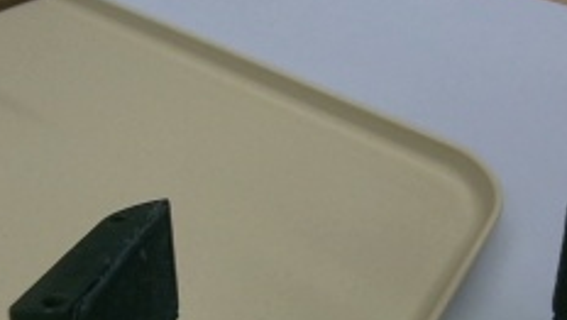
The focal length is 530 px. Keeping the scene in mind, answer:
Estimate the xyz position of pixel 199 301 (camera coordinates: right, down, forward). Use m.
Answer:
(-0.029, 0.049, 0.183)

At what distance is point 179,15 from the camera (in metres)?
0.353

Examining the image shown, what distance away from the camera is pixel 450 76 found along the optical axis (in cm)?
30.1

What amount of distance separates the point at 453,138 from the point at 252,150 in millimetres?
98

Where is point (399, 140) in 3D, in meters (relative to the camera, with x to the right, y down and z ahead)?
(0.054, -0.009, 0.244)

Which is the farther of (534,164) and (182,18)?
(182,18)

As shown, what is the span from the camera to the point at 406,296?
18.3cm

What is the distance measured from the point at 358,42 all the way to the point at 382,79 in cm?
4.3

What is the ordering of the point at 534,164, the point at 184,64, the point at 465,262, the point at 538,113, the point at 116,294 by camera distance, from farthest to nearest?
1. the point at 184,64
2. the point at 538,113
3. the point at 534,164
4. the point at 465,262
5. the point at 116,294

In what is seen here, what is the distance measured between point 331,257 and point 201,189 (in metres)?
0.065

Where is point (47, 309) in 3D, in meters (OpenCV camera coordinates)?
(-0.028, 0.018, 0.064)

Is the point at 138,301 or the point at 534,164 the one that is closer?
the point at 138,301

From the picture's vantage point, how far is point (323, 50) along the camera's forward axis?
0.323 meters

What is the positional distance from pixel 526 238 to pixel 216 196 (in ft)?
0.421

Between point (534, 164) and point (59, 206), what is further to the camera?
point (534, 164)

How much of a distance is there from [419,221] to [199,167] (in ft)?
0.321

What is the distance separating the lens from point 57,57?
306 millimetres

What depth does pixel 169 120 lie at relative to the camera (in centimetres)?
26.3

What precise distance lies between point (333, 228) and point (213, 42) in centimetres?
14.0

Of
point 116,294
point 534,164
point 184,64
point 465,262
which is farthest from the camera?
point 184,64

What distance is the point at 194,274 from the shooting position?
19.3 centimetres

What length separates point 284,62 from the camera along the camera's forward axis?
31.0 cm

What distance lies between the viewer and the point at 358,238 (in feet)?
0.672
